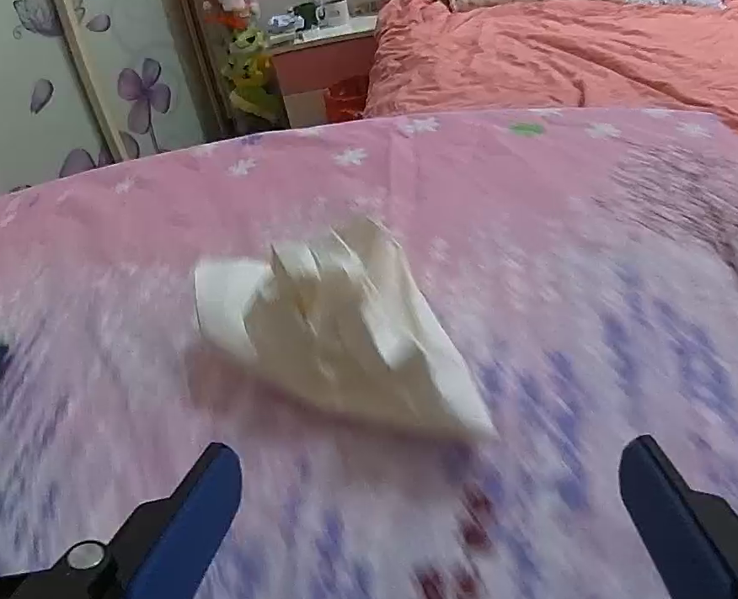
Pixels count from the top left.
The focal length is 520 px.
Operator: So which is further, pixel (225, 563) or pixel (347, 91)?
Robot: pixel (347, 91)
Operator: Please compute the straight-line distance between pixel (712, 7) and pixel (23, 111). Measure in cm. Number only.
Robot: 229.8
Operator: At which pixel can you see the tissue, and how far away, in cm?
Robot: (350, 331), 16.2 cm
Operator: Any orange-red quilt in view? Write 1 for yes and 0 for no.
Robot: 1
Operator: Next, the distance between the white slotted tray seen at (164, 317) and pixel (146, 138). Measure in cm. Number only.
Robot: no white slotted tray visible
